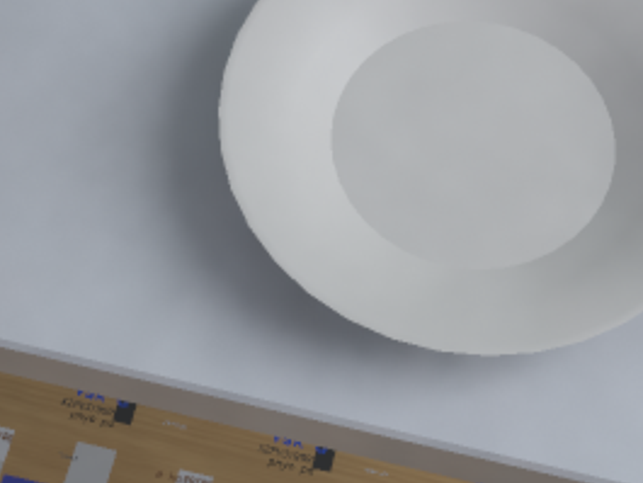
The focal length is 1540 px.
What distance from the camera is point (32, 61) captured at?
544 millimetres

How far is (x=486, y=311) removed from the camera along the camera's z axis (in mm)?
489

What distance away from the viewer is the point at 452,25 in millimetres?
547

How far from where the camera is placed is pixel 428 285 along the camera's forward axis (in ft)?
1.64

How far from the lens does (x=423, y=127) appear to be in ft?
1.74

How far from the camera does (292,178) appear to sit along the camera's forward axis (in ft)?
1.68

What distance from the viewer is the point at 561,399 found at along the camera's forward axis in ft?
1.61
